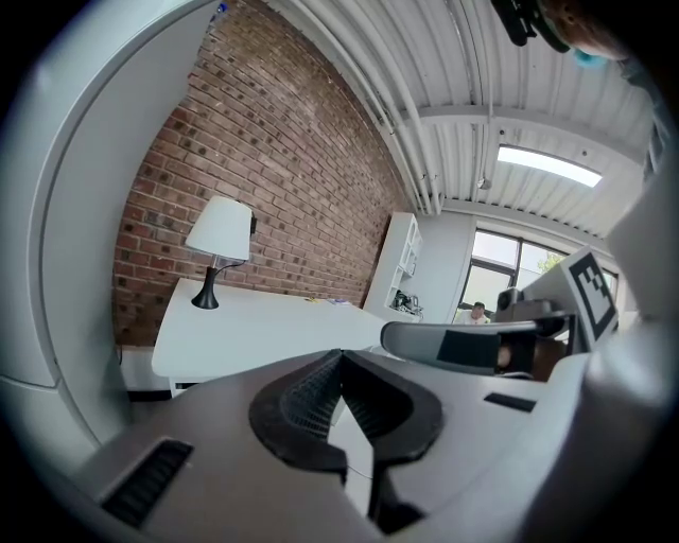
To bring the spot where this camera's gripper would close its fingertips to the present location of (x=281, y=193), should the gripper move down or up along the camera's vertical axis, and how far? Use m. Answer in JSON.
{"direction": "up", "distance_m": 0.518}

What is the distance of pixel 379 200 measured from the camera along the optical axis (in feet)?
5.779

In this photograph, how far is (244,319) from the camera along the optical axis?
1.658ft

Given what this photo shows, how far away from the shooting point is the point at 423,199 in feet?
7.996

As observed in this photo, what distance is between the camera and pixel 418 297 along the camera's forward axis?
9.034 ft

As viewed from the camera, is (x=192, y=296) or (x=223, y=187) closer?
(x=192, y=296)

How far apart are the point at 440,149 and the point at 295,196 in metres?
2.093

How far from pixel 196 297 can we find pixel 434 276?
314.9cm

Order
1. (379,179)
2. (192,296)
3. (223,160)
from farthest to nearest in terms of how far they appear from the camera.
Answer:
1. (379,179)
2. (223,160)
3. (192,296)

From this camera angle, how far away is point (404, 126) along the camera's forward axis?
48.27 inches

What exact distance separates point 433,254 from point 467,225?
2.875 ft

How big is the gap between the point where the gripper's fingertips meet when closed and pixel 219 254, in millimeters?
466

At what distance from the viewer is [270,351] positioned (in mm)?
392

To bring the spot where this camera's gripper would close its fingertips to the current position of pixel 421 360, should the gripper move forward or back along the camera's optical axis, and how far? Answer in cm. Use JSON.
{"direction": "back", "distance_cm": 2.5}

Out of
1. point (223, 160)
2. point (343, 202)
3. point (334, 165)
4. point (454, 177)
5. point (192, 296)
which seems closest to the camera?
point (192, 296)

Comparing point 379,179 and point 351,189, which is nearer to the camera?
point 351,189

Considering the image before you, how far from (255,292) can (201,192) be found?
0.585m

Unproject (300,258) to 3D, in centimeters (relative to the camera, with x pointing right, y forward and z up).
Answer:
(-28.2, 112.3, 8.7)

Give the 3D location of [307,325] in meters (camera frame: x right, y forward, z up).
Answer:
(-0.143, 0.665, -0.238)

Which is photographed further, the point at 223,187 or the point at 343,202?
the point at 343,202

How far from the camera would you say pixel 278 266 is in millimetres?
1000

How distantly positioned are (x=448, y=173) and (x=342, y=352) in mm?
2999

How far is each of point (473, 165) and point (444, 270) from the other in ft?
5.863

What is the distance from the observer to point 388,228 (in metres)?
2.123

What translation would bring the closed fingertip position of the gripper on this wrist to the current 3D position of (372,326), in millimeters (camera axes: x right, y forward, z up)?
(200, 862, -302)

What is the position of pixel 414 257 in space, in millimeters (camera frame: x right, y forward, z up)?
(1195, 2435, 213)

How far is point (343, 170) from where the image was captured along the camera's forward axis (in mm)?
1198
